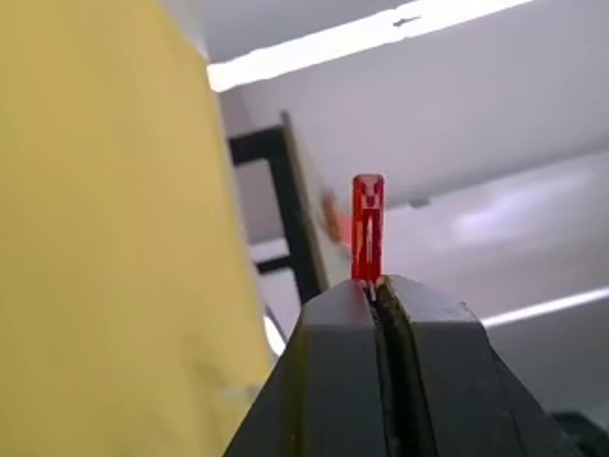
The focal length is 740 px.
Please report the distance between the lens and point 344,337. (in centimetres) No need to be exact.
7 cm
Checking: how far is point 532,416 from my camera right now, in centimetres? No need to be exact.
7 cm
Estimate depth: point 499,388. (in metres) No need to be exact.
0.07 m
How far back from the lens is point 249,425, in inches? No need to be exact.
3 in
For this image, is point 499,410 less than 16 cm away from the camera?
yes
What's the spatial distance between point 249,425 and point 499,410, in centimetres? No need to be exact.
2 cm
